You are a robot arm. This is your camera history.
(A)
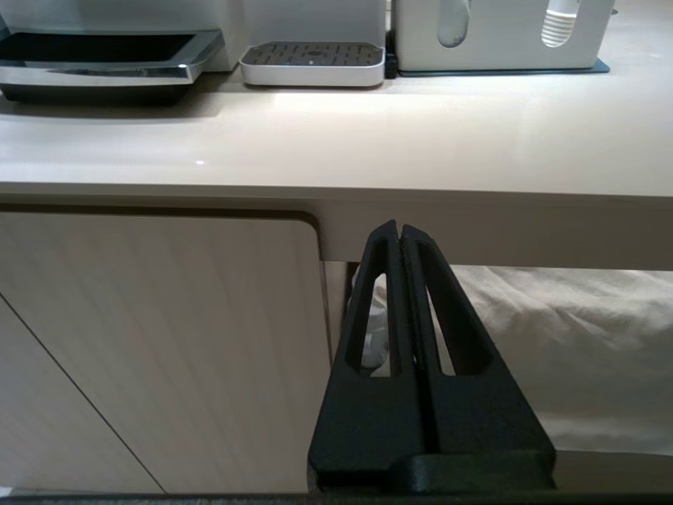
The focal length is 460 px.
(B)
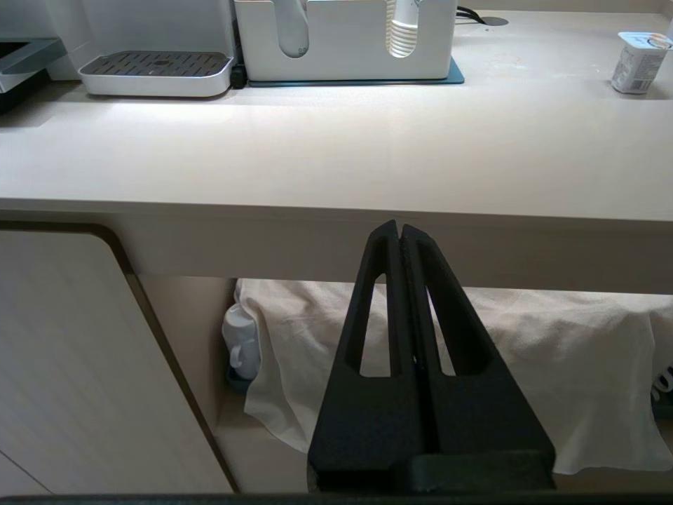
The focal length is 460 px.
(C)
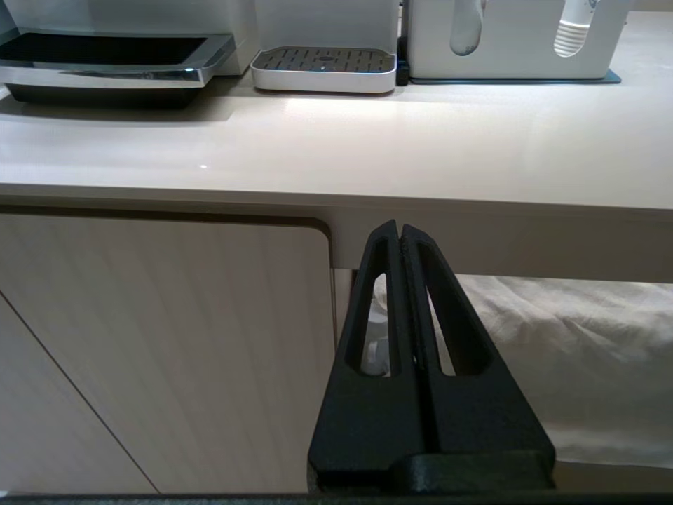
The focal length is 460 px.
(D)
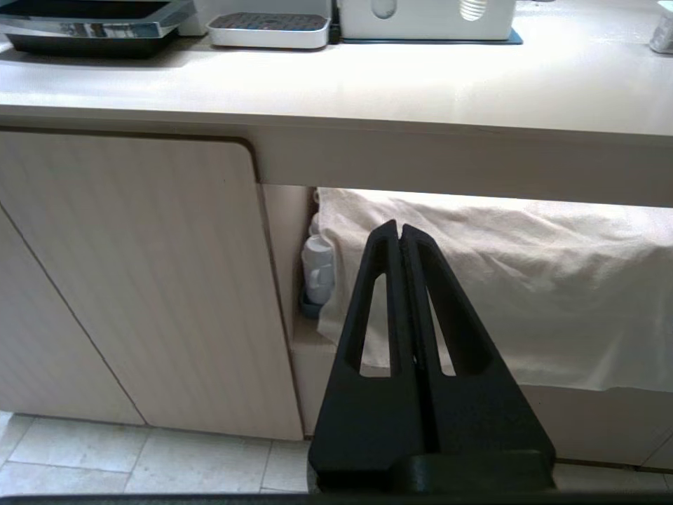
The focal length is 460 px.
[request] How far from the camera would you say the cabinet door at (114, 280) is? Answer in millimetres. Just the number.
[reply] 798
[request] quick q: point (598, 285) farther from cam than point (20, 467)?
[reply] No.
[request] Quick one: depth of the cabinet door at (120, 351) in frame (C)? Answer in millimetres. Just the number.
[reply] 633
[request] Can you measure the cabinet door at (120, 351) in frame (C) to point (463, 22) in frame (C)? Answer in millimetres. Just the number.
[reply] 625
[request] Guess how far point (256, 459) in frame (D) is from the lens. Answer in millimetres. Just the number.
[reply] 1141
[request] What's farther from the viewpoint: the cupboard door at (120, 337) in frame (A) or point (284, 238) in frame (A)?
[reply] cupboard door at (120, 337) in frame (A)
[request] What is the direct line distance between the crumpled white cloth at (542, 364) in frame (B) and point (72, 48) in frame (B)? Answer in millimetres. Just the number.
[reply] 807
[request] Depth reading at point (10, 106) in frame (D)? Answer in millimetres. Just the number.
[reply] 595
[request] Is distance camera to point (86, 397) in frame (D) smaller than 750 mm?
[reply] No.
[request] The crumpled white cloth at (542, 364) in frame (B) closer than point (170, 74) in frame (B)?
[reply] No.
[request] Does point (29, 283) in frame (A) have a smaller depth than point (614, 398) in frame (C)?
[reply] Yes.
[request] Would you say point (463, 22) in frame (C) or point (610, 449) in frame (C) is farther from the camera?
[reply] point (610, 449) in frame (C)
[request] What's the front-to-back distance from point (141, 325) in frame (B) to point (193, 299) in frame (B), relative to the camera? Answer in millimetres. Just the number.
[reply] 112
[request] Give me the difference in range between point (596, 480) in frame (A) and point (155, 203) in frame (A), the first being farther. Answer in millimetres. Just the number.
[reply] 370
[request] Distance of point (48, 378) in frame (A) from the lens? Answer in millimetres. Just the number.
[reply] 725
